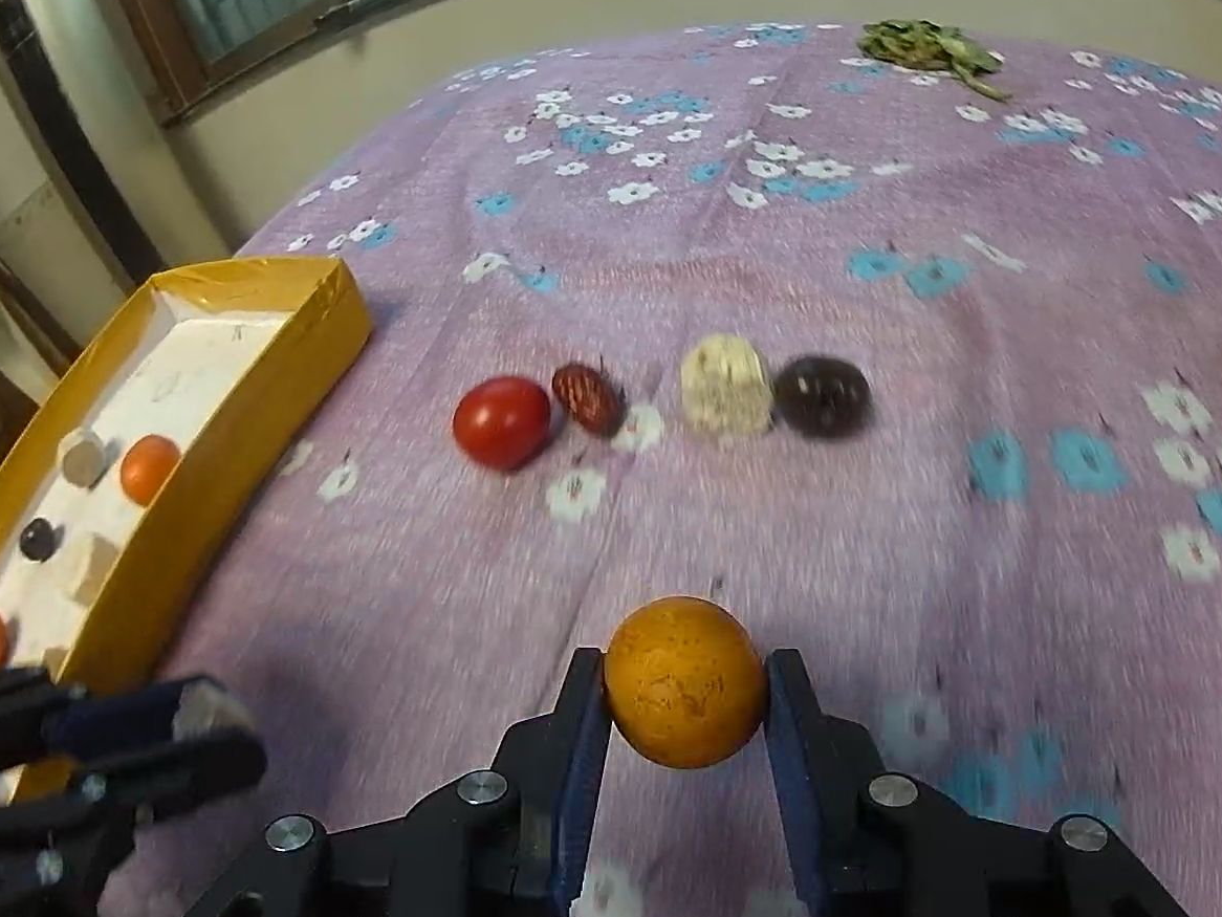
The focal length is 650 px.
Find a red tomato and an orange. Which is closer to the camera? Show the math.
Red tomato: pixel (501, 422), depth ~ 18.9 cm
Orange: pixel (681, 669), depth ~ 10.2 cm
Comparison: 10.2 < 18.9
Closer: orange
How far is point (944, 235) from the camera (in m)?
0.24
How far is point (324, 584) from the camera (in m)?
0.19
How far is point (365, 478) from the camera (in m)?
0.22
